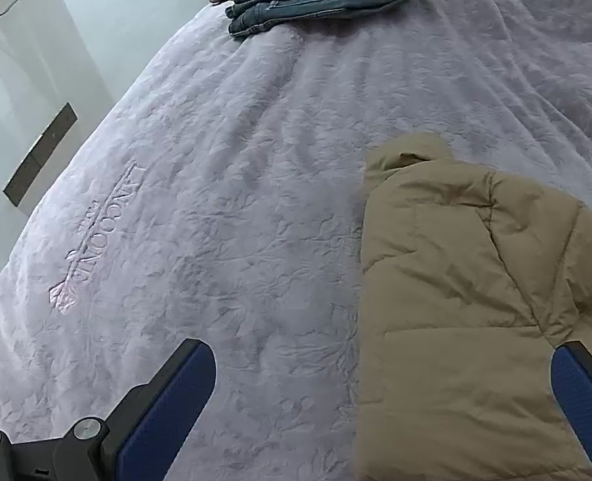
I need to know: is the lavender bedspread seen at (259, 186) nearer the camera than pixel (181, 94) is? yes
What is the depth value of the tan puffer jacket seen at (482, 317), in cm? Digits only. 35.1
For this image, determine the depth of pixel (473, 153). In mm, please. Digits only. 558
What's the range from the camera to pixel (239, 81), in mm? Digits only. 735
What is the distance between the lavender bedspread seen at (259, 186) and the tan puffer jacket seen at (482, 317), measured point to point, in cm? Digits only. 35.6
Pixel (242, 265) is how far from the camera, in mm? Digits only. 510
